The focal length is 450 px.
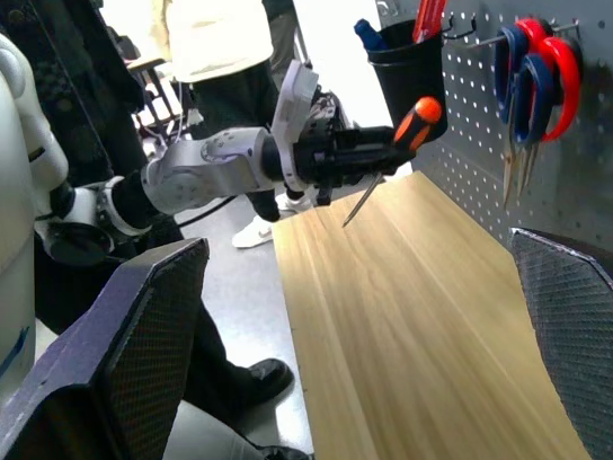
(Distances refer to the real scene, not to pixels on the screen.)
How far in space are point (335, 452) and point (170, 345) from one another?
0.361m

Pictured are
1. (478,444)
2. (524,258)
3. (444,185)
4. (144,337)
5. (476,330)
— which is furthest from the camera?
(444,185)

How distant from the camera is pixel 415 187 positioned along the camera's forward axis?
75.2cm

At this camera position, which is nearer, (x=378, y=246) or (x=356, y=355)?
(x=356, y=355)

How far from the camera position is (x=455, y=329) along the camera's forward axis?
1.527 feet

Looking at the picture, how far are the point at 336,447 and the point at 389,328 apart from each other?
0.478 ft

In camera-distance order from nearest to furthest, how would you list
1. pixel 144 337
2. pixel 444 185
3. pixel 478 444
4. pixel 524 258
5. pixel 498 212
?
pixel 144 337 < pixel 524 258 < pixel 478 444 < pixel 498 212 < pixel 444 185

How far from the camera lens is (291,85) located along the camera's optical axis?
0.354 metres

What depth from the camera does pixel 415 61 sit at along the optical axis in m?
0.426

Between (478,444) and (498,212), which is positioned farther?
(498,212)

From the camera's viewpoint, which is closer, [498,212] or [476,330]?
[476,330]

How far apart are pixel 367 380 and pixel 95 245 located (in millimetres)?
315

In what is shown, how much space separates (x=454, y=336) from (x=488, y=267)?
4.54 inches

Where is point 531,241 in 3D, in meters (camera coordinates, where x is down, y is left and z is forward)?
(0.003, -0.048, 0.094)

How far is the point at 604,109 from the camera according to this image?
0.311m

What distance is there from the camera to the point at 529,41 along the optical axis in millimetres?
310

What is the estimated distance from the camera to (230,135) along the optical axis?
0.428 m

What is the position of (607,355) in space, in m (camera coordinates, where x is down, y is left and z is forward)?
(0.020, -0.048, 0.069)

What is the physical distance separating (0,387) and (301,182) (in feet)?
0.881

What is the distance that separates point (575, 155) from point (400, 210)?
351 millimetres

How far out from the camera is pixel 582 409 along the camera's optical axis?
77 mm

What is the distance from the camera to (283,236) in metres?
0.746

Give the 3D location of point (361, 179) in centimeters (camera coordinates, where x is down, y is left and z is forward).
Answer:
(-4.6, -5.1, 41.1)
